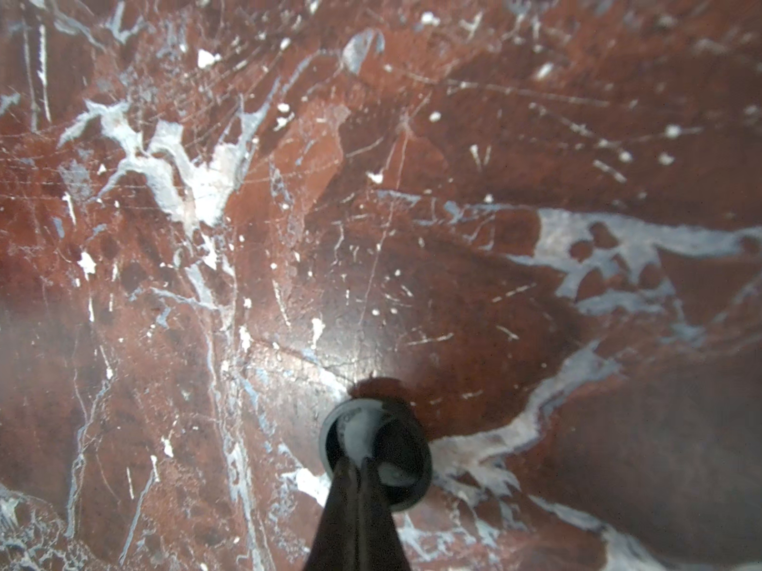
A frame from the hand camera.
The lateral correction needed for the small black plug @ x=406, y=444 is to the right.
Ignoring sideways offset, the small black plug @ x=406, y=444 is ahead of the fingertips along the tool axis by 0.008 m.
